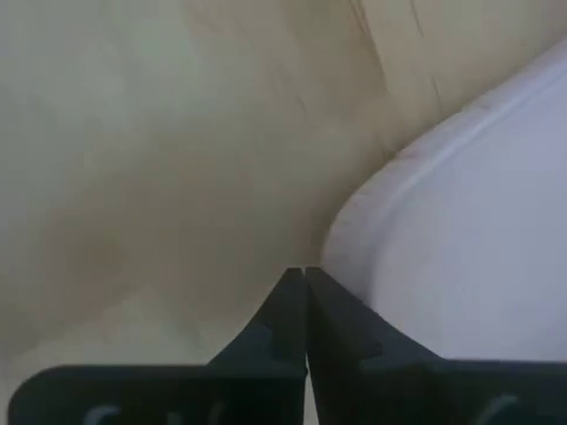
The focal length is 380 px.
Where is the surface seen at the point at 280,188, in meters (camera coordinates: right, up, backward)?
(-0.001, 0.007, -0.114)

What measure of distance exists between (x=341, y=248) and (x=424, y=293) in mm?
33

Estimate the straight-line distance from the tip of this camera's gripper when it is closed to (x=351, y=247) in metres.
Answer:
0.018

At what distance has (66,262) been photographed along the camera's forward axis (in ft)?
0.343

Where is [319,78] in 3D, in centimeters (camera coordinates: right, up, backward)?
(1.0, 3.9, -11.2)

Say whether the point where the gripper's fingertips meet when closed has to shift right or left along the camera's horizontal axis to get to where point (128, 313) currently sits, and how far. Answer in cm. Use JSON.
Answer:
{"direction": "left", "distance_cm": 5.2}

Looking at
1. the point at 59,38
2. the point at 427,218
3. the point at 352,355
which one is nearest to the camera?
the point at 352,355

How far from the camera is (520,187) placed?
12.7 centimetres

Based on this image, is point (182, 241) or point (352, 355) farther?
point (182, 241)

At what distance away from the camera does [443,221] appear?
0.123 metres

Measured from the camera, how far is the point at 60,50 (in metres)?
0.097

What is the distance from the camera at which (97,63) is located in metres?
0.099

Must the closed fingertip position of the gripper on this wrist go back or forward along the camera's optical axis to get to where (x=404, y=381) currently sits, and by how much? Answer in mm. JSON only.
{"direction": "back", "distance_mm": 64}

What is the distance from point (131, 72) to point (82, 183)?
0.033 m

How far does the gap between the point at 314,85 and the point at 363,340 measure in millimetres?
75

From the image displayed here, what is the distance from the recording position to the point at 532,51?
0.125 m

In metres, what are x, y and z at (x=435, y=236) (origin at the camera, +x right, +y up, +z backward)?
(0.048, -0.008, -0.123)

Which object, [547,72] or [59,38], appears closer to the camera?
[59,38]

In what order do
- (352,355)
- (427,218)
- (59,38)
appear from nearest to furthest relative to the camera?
(352,355) < (59,38) < (427,218)

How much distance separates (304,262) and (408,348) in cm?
5.8

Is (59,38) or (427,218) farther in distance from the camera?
(427,218)

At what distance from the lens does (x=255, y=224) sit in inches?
4.49

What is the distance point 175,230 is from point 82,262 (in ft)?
0.090

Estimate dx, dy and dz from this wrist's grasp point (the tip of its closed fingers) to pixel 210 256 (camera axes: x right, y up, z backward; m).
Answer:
(-0.028, 0.006, -0.003)

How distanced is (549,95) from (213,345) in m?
0.132

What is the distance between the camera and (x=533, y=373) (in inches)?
1.41

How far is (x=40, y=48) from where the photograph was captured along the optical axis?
96mm
